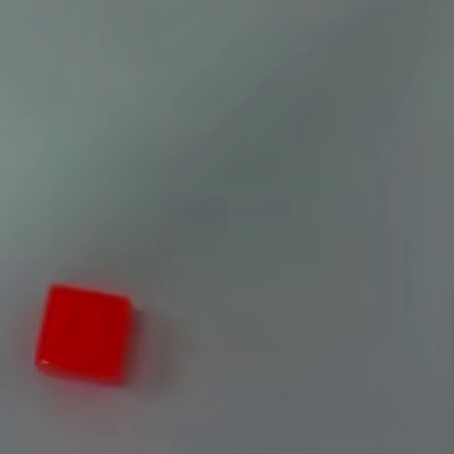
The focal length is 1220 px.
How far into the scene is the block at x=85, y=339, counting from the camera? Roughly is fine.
approximately 0.23 metres
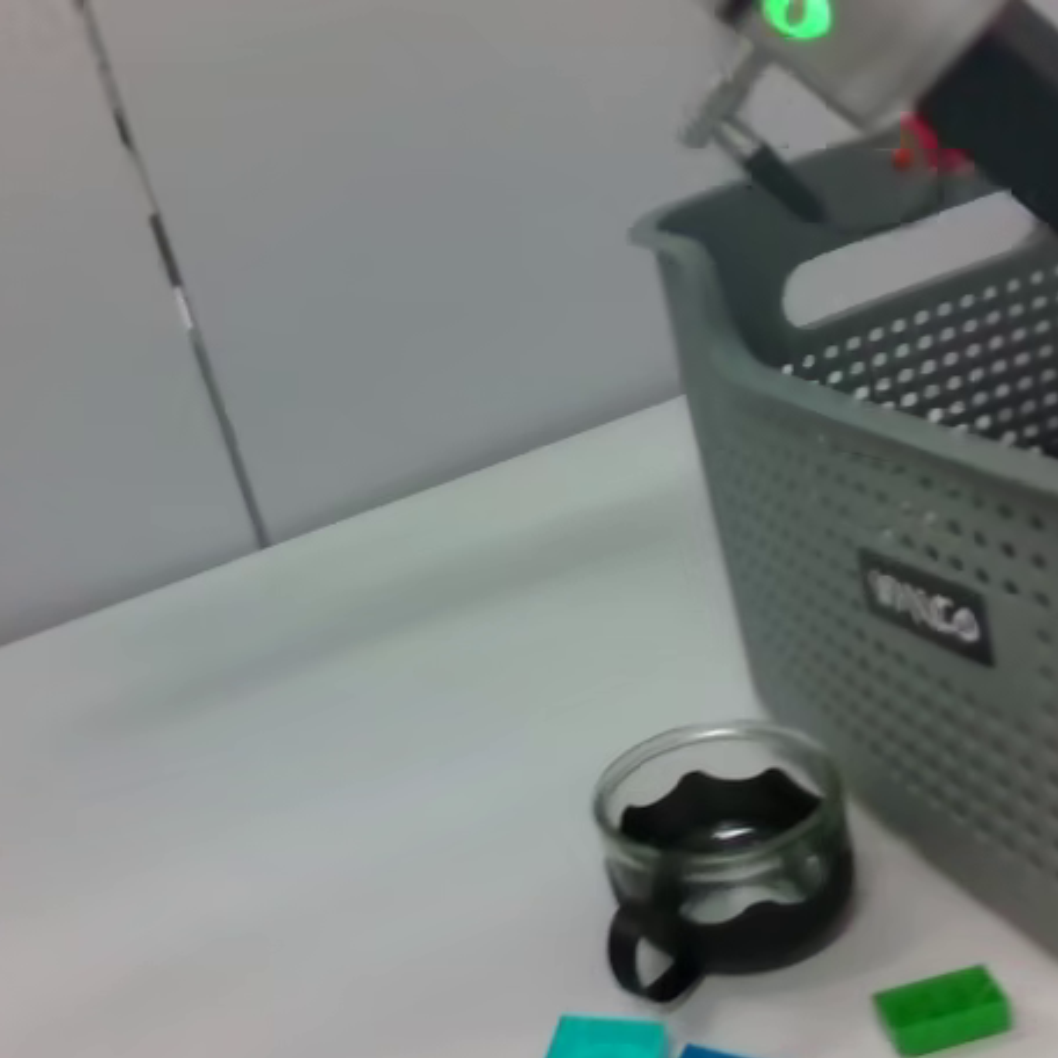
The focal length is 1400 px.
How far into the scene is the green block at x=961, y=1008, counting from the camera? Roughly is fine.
approximately 0.38 metres
